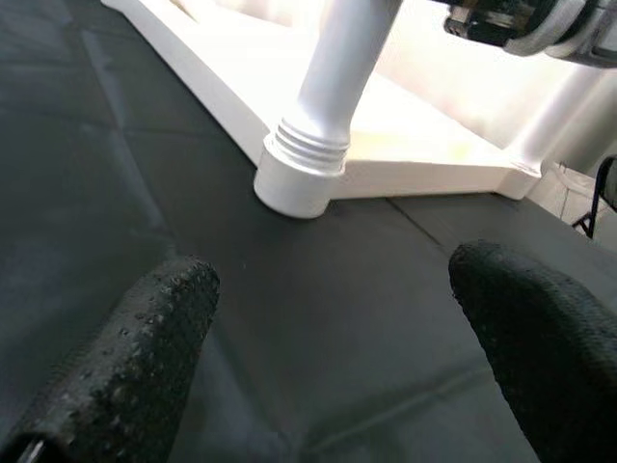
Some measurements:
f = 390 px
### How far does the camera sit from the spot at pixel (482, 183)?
about 42.5 cm

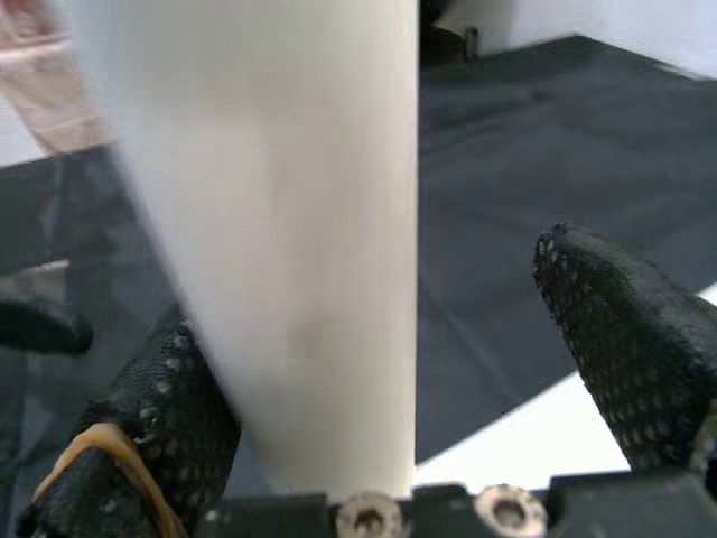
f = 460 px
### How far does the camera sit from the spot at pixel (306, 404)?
about 6.7 cm

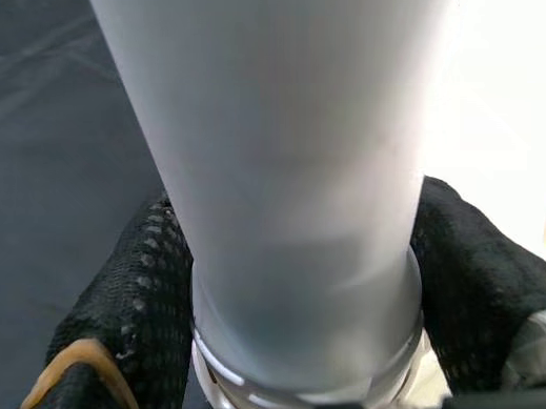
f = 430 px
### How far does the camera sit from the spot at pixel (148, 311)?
about 6.1 cm

